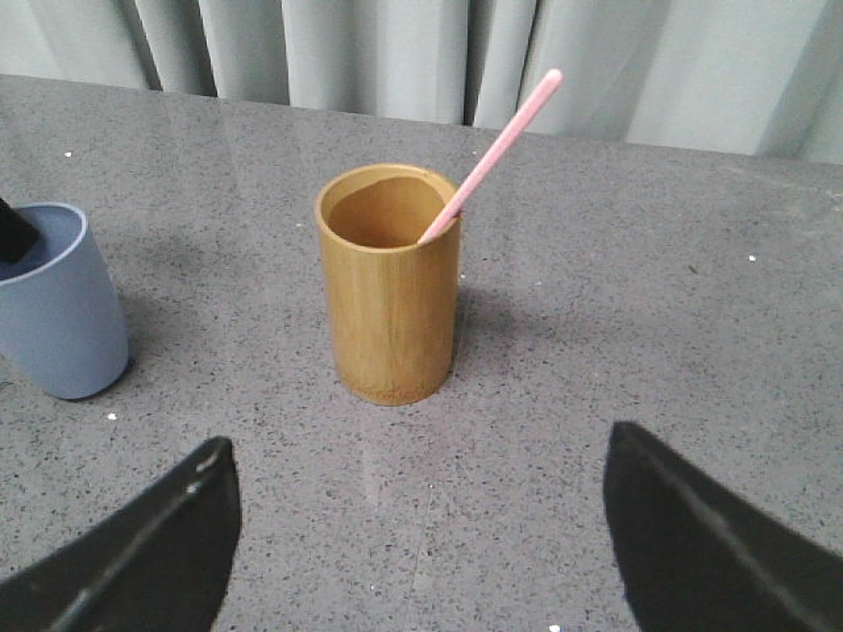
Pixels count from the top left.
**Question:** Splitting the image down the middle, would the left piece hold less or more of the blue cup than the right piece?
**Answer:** More

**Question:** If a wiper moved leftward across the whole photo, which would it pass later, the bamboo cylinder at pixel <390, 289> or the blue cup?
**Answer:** The blue cup

